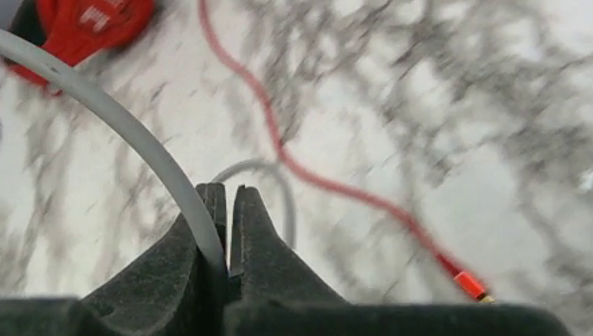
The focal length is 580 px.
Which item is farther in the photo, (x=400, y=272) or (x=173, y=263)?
(x=400, y=272)

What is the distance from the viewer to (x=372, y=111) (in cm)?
29.5

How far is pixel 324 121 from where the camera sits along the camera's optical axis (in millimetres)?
309

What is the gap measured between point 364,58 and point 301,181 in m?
0.08

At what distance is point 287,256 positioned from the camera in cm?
9.6

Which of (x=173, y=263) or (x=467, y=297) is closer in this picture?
(x=173, y=263)

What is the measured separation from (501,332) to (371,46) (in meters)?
0.29

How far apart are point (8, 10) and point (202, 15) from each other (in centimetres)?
35.9

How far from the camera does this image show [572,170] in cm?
23.0

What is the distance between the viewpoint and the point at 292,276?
0.289 feet

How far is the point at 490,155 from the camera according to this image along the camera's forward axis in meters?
0.25

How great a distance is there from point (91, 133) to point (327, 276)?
0.806 ft

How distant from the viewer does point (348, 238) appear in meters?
0.27

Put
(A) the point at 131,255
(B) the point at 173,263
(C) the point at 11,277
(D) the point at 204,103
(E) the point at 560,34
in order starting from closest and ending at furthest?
(B) the point at 173,263, (E) the point at 560,34, (A) the point at 131,255, (D) the point at 204,103, (C) the point at 11,277

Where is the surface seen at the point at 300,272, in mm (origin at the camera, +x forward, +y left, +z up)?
(90, 0, -16)

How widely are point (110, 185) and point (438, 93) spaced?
0.742 feet

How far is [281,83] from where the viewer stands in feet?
1.12

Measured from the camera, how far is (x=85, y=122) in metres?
0.44

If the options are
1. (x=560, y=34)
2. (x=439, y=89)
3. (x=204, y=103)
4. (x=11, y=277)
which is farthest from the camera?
(x=11, y=277)

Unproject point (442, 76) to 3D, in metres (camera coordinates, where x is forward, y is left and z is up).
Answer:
(0.281, -0.069, 0.044)

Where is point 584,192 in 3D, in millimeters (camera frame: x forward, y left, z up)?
(225, -107, -9)

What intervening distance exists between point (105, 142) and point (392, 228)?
24.1cm

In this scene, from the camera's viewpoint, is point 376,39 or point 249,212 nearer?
point 249,212
